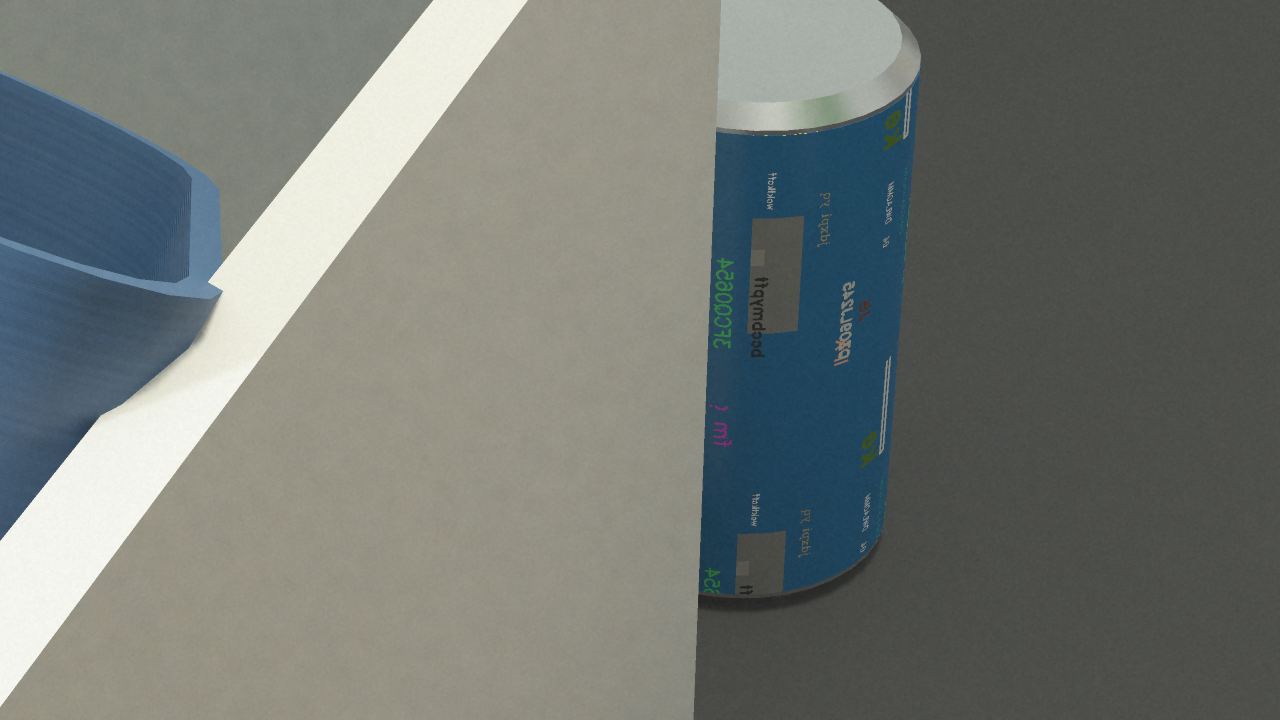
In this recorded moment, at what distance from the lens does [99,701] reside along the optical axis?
0.333 meters

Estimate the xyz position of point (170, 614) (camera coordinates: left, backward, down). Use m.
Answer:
(0.051, -0.348, 0.028)

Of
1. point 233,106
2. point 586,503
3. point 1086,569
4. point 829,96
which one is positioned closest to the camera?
point 586,503

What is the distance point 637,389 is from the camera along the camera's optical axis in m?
0.536

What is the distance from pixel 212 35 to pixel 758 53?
0.119m

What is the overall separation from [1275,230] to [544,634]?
1.185 feet

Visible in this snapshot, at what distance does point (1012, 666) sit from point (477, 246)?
26.4cm

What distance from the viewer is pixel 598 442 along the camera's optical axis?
20.35 inches

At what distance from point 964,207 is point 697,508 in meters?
0.240

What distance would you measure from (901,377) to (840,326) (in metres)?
0.112

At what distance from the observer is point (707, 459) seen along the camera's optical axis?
655mm

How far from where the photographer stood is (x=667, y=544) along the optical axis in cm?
58.0

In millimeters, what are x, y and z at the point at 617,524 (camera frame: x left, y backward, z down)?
(4, -540, 28)

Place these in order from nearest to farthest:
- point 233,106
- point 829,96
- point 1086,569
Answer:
point 233,106 → point 829,96 → point 1086,569

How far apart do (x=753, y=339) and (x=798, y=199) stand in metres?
0.033

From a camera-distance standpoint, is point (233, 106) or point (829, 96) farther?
point (829, 96)

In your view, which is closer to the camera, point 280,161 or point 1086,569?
point 280,161

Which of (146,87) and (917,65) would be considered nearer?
(146,87)

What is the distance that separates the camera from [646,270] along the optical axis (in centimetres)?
52.7

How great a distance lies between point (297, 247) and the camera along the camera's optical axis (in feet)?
1.247

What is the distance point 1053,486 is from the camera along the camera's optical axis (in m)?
0.717

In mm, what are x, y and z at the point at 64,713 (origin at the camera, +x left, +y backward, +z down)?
(59, -325, 36)

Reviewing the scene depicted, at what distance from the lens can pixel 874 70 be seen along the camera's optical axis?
623 mm
